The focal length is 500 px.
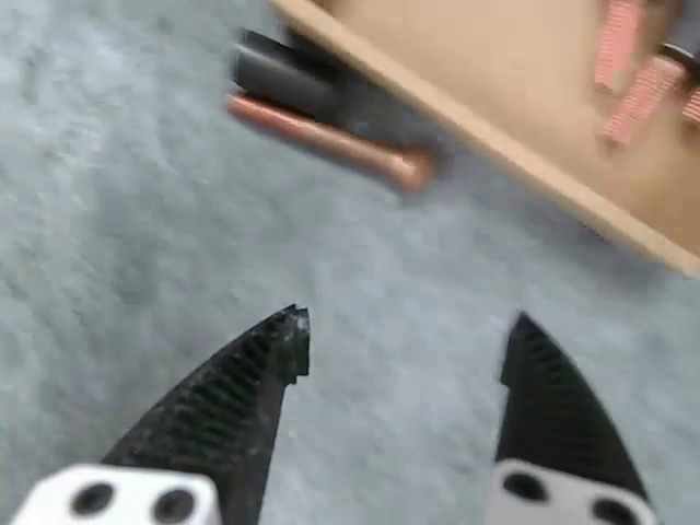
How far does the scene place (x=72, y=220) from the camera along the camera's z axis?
0.606ft

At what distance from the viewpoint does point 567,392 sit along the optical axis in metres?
0.099

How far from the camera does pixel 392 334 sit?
0.194 meters

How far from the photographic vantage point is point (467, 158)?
7.08 inches

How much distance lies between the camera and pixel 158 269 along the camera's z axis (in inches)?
7.44

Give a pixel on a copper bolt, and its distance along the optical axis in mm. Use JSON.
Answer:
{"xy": [328, 137], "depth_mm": 169}

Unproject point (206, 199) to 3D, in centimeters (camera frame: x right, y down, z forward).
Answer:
(-5.1, -2.0, 18.3)

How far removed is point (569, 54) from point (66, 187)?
0.185 meters

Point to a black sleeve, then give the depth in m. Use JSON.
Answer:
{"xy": [313, 86], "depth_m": 0.161}

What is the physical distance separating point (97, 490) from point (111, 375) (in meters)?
0.140

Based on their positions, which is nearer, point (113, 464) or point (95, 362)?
point (113, 464)

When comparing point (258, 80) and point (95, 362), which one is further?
point (95, 362)

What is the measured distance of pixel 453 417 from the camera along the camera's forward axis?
0.672 ft

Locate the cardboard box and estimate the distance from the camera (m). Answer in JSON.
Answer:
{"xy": [481, 121], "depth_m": 0.142}

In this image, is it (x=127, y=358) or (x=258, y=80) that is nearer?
(x=258, y=80)

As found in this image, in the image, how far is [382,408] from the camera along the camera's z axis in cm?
20.3

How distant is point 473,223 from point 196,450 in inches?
5.22

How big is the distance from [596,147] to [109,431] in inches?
8.67

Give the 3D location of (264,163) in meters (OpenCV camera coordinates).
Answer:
(-0.029, -0.033, 0.180)

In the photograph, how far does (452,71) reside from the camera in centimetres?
17.4
